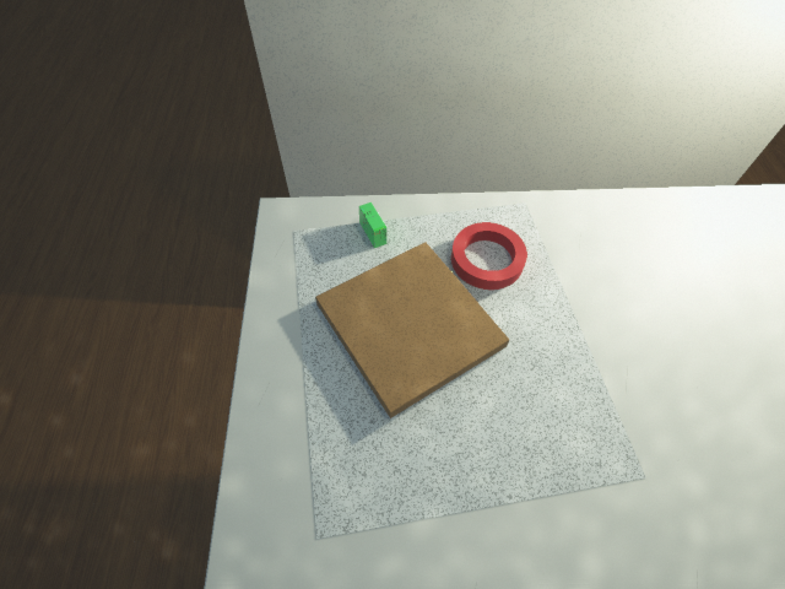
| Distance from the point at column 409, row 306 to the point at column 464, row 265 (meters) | 0.107 |
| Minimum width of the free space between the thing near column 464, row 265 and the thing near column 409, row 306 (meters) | 0.015 |
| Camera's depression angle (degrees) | 57 |
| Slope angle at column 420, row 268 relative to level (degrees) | 0 |
